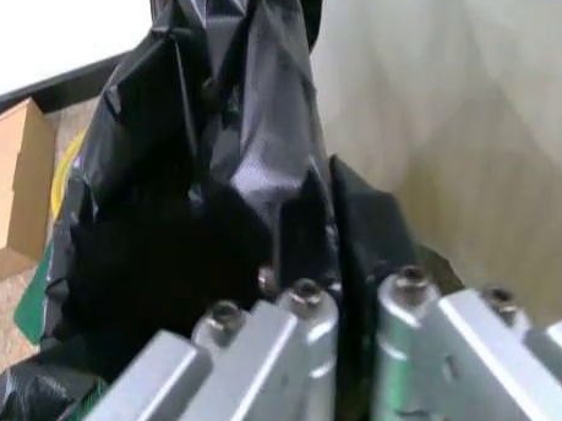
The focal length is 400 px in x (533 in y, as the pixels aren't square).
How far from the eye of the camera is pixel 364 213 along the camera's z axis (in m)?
0.11

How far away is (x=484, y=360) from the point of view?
6.7 cm

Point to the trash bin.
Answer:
[497,119]

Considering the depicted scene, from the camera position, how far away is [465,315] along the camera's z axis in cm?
7.5

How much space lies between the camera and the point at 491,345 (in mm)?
69

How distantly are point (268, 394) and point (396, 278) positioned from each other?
0.120ft

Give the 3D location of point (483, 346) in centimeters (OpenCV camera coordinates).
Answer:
(3.5, 1.8, 6.9)

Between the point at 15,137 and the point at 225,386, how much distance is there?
0.67 m

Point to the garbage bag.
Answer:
(203, 169)

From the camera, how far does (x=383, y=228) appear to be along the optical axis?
0.10m

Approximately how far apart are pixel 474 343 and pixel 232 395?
42mm

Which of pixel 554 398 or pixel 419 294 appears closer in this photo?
pixel 554 398

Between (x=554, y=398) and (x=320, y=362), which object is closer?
(x=554, y=398)

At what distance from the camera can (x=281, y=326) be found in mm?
77

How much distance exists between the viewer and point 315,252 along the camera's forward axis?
3.95 inches

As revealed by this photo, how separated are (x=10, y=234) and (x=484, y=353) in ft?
2.05

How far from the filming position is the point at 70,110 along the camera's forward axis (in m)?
0.66

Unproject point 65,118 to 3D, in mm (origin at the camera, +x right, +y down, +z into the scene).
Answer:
(-361, -116, 663)
